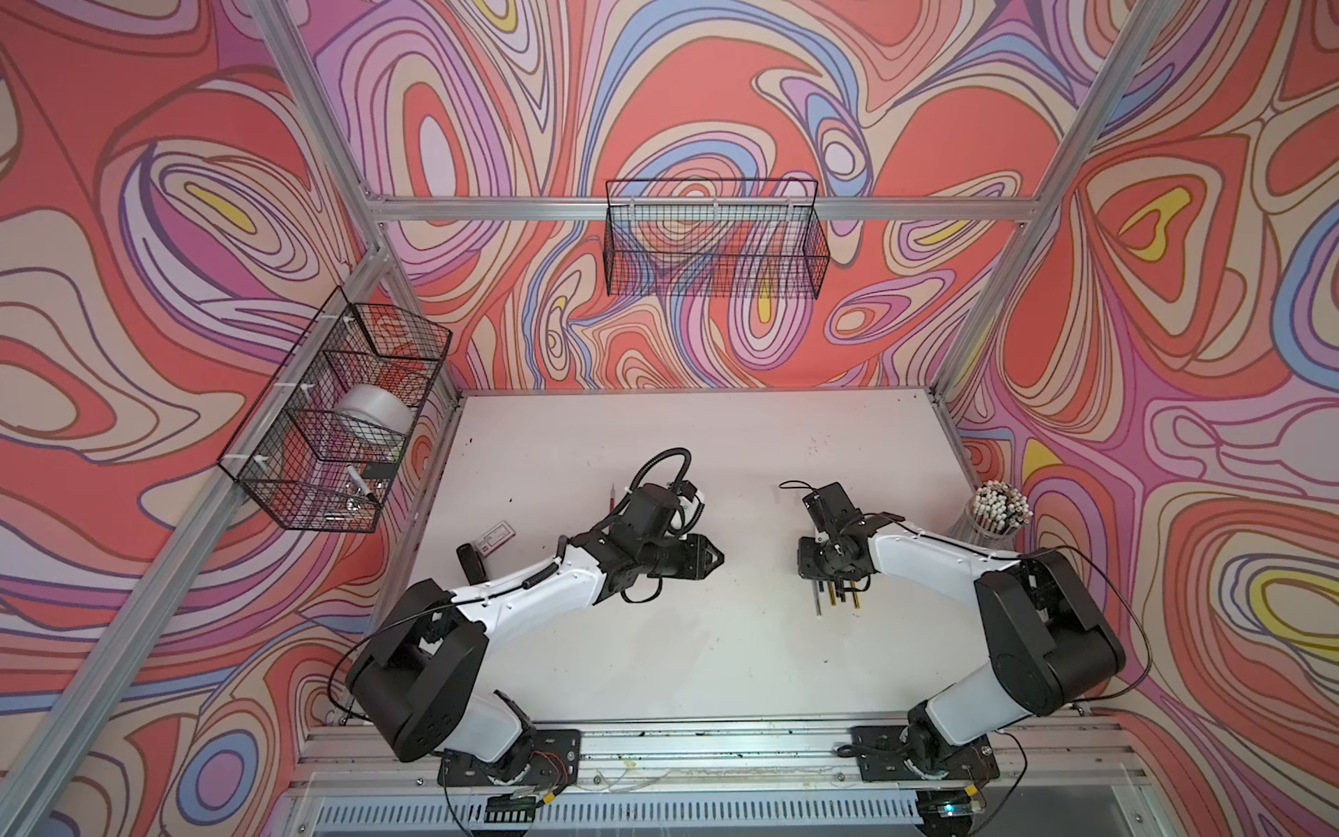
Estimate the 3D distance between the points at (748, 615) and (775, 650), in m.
0.071
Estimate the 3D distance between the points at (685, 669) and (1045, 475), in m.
0.732
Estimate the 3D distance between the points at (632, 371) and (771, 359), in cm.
33.1
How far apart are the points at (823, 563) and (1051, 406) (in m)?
0.506
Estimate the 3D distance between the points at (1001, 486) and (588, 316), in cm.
84.4
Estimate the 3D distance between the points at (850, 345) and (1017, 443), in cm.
39.1
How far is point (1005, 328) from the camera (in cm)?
103.9
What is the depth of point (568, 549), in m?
0.609
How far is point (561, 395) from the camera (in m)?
1.262
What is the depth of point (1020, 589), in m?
0.471
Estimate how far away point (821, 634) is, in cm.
87.7
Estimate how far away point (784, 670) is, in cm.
83.4
